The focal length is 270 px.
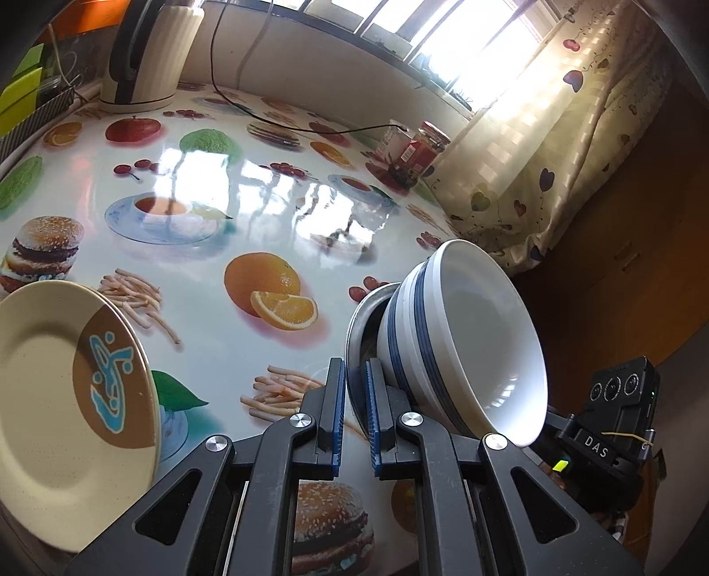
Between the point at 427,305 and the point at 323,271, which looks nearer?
the point at 427,305

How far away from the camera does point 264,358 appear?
0.177 metres

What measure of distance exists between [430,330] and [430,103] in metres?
0.719

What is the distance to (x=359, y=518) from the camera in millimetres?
139

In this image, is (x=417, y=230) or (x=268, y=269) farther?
(x=417, y=230)

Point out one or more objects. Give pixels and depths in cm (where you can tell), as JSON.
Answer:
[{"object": "electric kettle", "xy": [145, 53]}, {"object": "round table", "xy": [248, 213], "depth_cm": 24.3}, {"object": "metal plate", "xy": [359, 327], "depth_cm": 13.0}, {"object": "curtain", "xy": [555, 132], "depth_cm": 46.7}, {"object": "red-labelled jar", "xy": [422, 151], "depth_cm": 44.6}]

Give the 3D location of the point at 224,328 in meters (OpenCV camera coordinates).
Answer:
(-0.088, 0.022, 0.172)

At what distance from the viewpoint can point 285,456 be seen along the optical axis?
0.201 feet

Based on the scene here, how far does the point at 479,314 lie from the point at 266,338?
0.474 feet

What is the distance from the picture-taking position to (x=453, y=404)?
8.6cm

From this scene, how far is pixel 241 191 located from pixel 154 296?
153mm

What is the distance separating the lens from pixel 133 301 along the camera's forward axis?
0.141 m

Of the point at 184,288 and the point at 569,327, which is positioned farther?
the point at 569,327

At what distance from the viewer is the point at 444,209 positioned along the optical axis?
0.657 meters

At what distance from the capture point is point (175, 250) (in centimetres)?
18.0

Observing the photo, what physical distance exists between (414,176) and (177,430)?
533 millimetres

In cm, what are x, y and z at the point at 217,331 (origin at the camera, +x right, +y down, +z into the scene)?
(-9.2, 2.3, 16.8)

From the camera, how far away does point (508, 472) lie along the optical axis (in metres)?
0.050
